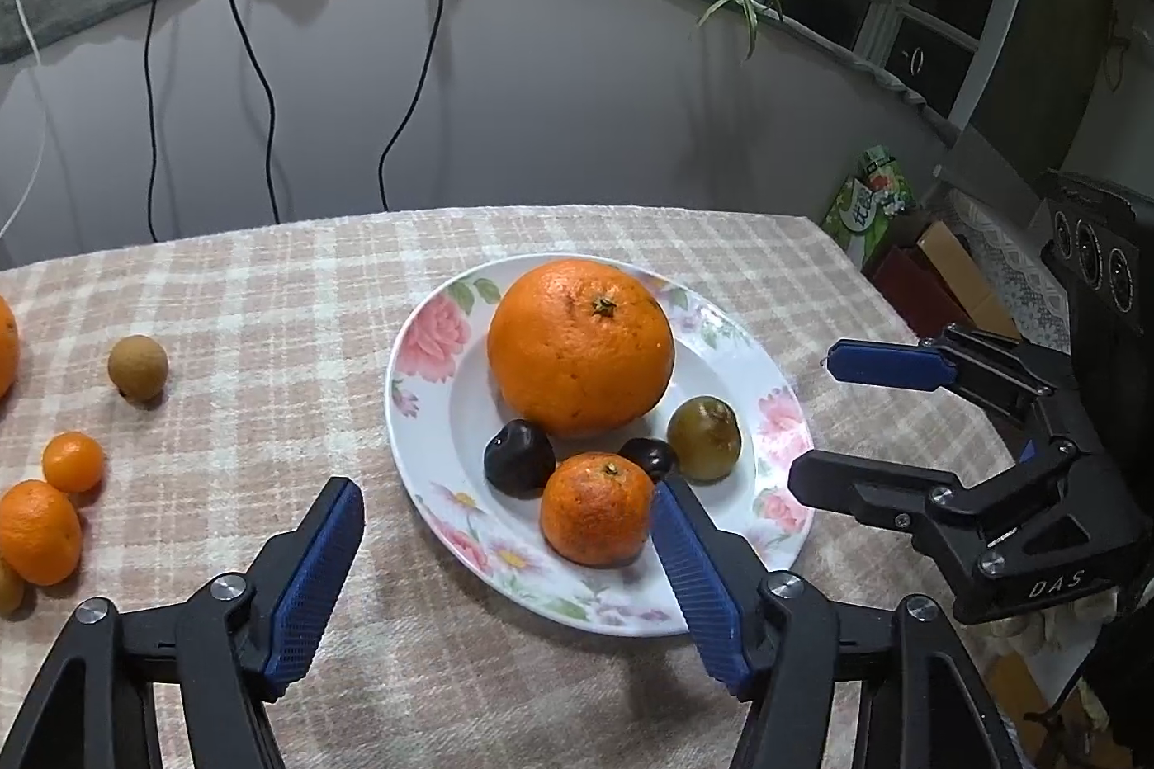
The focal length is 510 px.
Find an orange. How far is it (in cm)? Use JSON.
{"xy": [579, 342], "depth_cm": 17.0}
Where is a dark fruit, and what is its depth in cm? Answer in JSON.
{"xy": [518, 457], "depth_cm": 17.4}
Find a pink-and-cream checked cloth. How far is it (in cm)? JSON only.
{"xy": [450, 725], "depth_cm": 12.4}
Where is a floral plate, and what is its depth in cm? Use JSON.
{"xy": [445, 404], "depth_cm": 18.8}
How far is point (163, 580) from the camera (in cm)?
13.4
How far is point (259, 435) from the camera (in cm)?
18.4
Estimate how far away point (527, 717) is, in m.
0.129
